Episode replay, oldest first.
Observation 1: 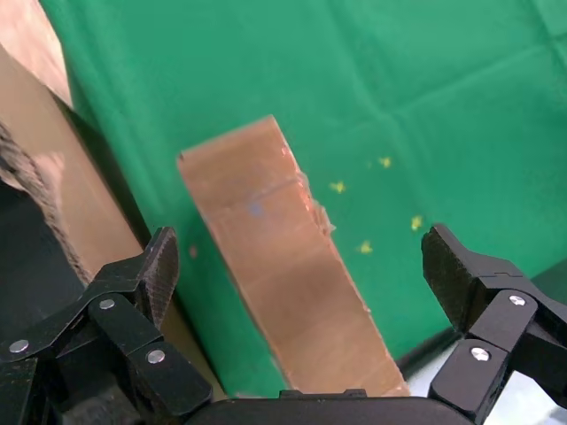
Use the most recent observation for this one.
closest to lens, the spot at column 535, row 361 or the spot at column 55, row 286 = spot at column 535, row 361
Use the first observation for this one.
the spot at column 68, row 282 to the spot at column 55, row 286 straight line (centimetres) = 1.4
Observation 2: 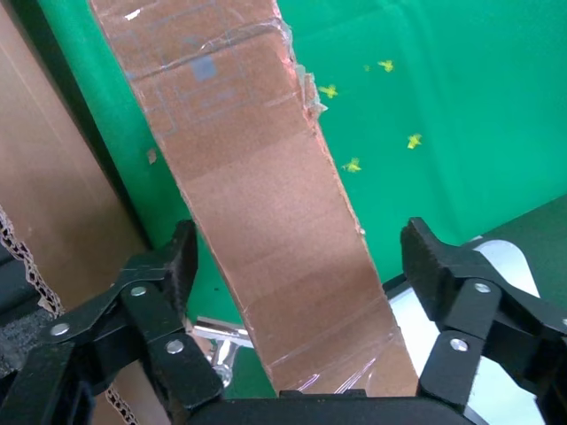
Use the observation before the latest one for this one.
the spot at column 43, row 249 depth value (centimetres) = 41.3
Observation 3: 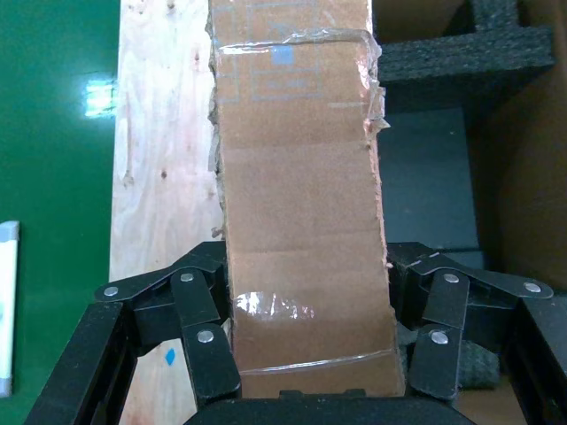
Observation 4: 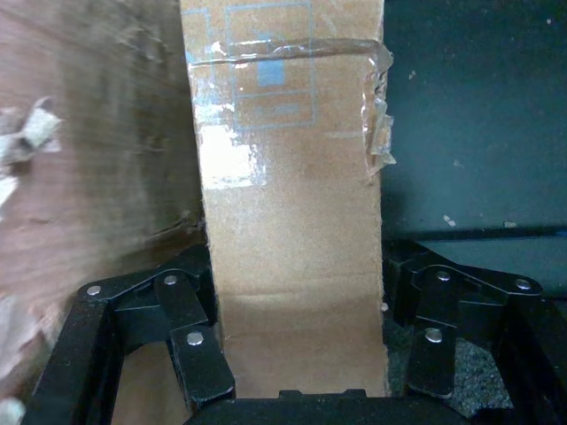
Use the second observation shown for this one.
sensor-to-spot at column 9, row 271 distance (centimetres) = 31.7
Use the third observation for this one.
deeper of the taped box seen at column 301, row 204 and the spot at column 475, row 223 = spot at column 475, row 223
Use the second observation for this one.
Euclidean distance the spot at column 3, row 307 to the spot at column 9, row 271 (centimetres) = 3.0
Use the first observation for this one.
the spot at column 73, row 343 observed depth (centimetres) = 9.7
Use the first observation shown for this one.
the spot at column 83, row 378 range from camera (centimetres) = 10.0
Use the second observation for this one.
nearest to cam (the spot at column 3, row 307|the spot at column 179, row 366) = spot at column 179, row 366
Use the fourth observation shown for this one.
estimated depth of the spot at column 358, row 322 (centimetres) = 12.4
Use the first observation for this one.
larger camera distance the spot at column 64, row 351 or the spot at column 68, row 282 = spot at column 68, row 282
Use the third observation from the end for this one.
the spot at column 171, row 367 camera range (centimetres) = 8.5
